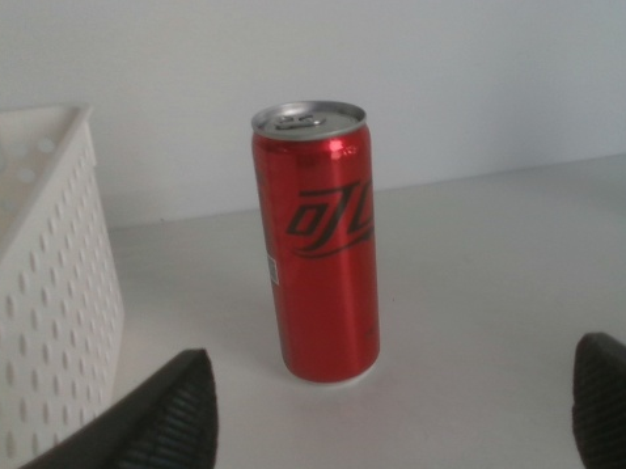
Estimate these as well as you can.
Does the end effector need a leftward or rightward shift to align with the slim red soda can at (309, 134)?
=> That's left.
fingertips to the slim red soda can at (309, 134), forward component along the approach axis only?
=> Something like 0.149 m.
